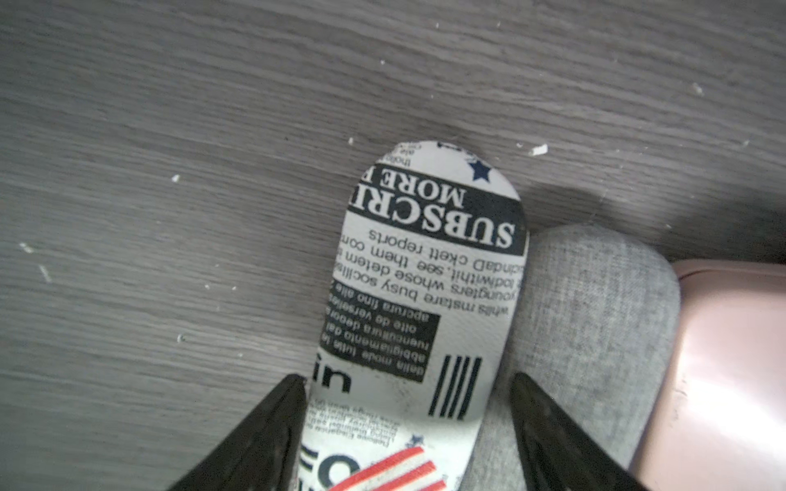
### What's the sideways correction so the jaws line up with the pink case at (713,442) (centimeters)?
Seen from the wrist camera, the pink case at (713,442) is offset from the fingertips by 10.9 centimeters to the right.

